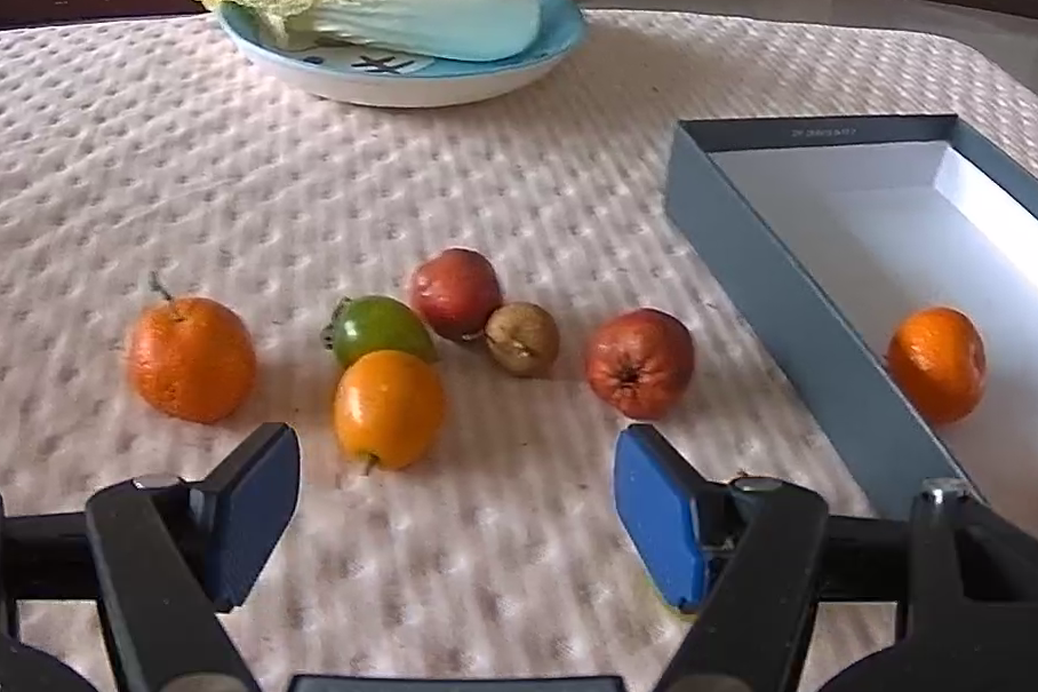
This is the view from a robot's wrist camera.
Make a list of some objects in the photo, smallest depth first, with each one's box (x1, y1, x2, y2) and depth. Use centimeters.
1. orange fruit: [334, 350, 446, 470], 23.1 cm
2. orange fruit: [126, 297, 257, 423], 23.6 cm
3. orange fruit: [886, 307, 987, 425], 24.3 cm
4. red fruit: [585, 308, 695, 421], 25.1 cm
5. green fruit: [322, 296, 438, 368], 26.0 cm
6. red fruit: [407, 247, 503, 342], 27.5 cm

